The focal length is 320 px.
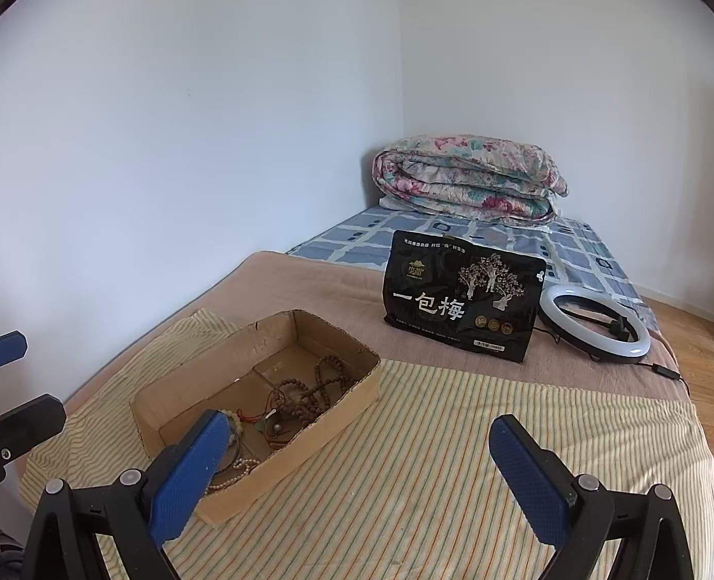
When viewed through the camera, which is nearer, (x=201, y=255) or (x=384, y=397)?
(x=384, y=397)

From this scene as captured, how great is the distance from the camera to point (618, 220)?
118.1 cm

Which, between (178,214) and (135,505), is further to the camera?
(178,214)

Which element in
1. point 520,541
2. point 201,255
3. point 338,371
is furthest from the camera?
point 201,255

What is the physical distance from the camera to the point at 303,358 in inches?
16.68

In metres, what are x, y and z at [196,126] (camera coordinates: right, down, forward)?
(-0.321, -0.339, 0.515)

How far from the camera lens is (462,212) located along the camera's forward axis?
3.712 ft

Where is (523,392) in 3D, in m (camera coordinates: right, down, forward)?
(0.217, 0.129, 0.353)

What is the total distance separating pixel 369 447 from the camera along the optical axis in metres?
0.300

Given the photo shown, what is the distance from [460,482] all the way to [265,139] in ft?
2.615

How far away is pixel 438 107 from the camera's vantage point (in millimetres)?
1392

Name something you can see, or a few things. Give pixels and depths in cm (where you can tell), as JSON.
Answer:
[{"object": "box", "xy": [354, 390], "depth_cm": 30.2}, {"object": "ring light", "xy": [594, 331]}]

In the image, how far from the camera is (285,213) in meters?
0.847

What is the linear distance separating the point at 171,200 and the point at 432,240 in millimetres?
483

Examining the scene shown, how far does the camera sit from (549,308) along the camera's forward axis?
0.479 metres

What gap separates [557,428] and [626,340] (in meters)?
0.293

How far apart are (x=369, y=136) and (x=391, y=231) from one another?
50.3cm

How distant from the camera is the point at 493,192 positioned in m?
1.061
